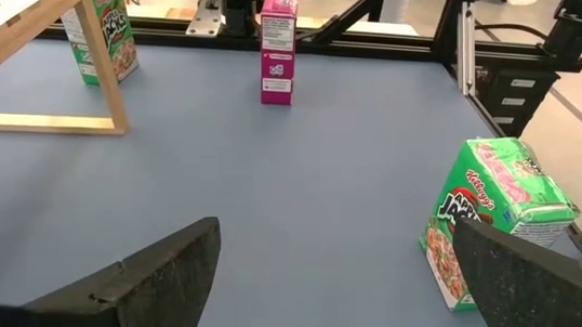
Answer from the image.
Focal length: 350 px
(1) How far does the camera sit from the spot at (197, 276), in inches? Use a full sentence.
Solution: The spot at (197, 276) has a depth from the camera of 4 in.
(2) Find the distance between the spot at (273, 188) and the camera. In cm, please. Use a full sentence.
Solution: The spot at (273, 188) lies at roughly 37 cm from the camera.
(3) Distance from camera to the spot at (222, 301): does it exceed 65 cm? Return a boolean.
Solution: False
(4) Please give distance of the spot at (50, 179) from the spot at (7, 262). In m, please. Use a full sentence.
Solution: The spot at (50, 179) and the spot at (7, 262) are 0.09 m apart.
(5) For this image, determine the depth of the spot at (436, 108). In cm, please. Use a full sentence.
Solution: The distance from the camera to the spot at (436, 108) is 51 cm.
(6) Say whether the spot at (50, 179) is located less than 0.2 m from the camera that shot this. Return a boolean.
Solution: False
